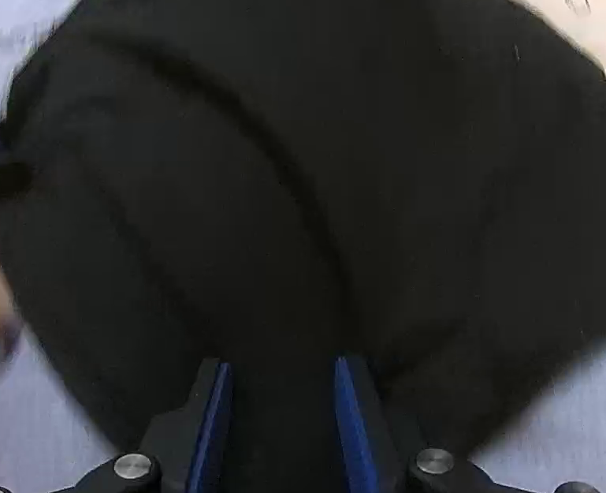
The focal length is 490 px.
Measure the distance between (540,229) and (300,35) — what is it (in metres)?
0.093

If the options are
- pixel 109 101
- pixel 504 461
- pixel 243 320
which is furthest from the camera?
pixel 109 101

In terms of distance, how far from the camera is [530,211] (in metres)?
0.110

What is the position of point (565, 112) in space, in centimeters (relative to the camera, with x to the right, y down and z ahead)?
(7.3, -3.7, 11.7)

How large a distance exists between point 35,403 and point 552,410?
0.132m

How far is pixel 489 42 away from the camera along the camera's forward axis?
0.421 feet

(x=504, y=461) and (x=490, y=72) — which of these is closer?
(x=504, y=461)

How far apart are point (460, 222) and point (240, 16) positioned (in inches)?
4.05

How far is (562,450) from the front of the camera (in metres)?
0.085

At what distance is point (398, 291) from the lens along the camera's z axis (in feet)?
0.359

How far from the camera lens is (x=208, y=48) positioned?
5.88 inches

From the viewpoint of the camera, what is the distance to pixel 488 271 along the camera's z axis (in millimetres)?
106

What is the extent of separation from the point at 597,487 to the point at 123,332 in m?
0.119

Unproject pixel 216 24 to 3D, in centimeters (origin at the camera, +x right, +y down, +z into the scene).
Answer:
(-2.9, -7.7, 15.4)

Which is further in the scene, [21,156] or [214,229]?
[21,156]

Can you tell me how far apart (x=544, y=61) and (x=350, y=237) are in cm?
8.0

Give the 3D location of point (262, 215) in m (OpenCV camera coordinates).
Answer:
(-0.010, -0.008, 0.123)

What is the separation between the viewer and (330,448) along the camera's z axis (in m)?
0.100

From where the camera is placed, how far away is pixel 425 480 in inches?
2.77

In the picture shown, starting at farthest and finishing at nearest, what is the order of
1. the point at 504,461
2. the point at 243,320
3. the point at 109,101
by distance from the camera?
the point at 109,101, the point at 243,320, the point at 504,461

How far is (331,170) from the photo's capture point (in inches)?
4.88

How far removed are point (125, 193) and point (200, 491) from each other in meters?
0.093

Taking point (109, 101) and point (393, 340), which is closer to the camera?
point (393, 340)
